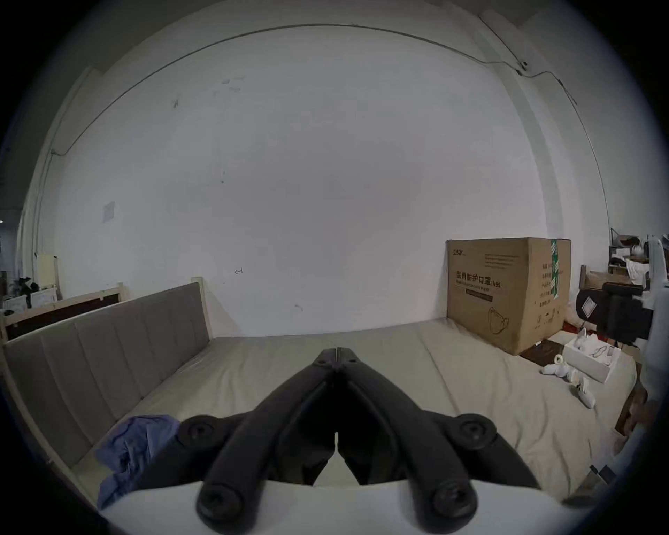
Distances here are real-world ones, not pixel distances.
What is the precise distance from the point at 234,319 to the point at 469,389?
1205mm

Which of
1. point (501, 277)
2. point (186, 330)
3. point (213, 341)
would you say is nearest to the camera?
point (501, 277)

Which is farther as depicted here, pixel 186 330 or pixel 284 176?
pixel 284 176

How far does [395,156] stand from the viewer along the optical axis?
3.381ft

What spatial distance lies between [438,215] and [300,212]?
2.697 feet

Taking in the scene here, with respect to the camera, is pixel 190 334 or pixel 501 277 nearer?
pixel 501 277

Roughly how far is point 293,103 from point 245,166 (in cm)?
52.0

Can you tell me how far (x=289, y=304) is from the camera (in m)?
1.08

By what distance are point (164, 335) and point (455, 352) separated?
50.19 inches

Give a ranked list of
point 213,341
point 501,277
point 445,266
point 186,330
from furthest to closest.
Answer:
point 445,266, point 213,341, point 186,330, point 501,277

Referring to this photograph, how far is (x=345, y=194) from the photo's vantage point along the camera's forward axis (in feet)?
3.43

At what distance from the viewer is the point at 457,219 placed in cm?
109.6

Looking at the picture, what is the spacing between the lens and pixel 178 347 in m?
0.70

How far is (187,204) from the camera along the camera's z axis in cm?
98.3

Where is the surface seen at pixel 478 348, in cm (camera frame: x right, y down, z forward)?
(64.4, 36.0, 69.3)

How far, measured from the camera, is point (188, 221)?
3.263 feet

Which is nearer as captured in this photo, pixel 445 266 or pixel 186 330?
pixel 186 330

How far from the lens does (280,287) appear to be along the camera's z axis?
1.07 m

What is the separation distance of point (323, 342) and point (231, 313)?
57.5 cm

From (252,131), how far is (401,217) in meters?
1.05

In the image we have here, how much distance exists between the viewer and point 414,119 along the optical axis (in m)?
1.00

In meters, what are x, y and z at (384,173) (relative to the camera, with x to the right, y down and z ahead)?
(0.287, -0.547, 1.042)

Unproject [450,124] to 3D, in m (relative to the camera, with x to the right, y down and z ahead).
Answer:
(0.822, -1.023, 1.007)
